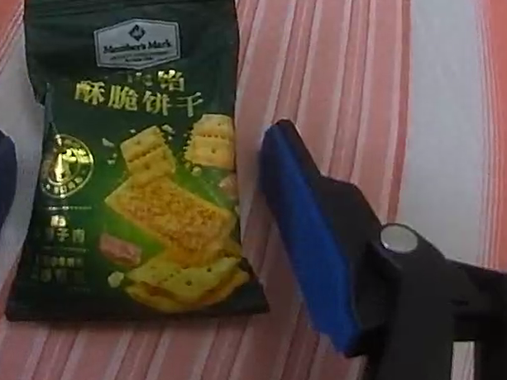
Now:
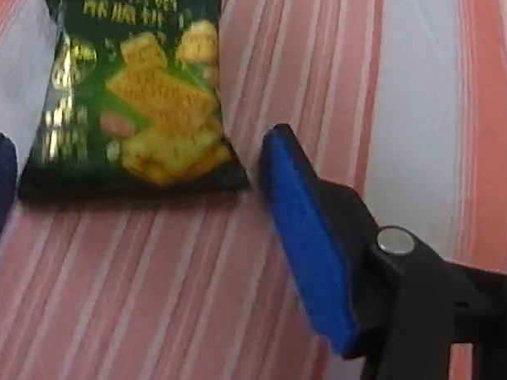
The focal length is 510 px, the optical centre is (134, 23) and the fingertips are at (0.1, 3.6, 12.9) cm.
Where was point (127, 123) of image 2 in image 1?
[132, 247]
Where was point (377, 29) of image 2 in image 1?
[404, 95]
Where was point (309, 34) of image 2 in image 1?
[334, 98]
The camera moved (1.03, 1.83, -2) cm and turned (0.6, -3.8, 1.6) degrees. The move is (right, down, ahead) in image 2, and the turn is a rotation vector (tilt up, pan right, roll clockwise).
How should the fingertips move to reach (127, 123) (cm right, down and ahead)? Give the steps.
Same point in image 1: (132, 247)
Lens distortion: too large to triangulate
Estimated depth ≈ 11.1 cm
Right of the camera = (x - centre x) × depth / focal length = (127 - 134) × 11.1 / 510 = -0.2 cm
Down from the camera = (y - centre y) × depth / focal length = (123 - 23) × 11.1 / 510 = 2.2 cm
From the fingertips = (right, down, depth) - fingertips = (-0.2, 2.2, 11.1) - (0.1, 3.6, 12.9) = (-0.3, -1.4, -1.8) cm
If I closed now, would that point be between the fingertips? no
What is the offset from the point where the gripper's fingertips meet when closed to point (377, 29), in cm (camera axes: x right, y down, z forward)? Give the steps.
Same point in image 1: (404, 95)
Lens distortion: too large to triangulate
Estimated depth ≈ 13.9 cm
Right of the camera ≈ 7.2 cm
Down from the camera ≈ 0.2 cm
From the fingertips = (right, down, depth) - fingertips = (7.2, 0.2, 13.9) - (0.1, 3.6, 12.9) = (7.1, -3.4, 1.0) cm
If I closed now, would that point be between the fingertips? no
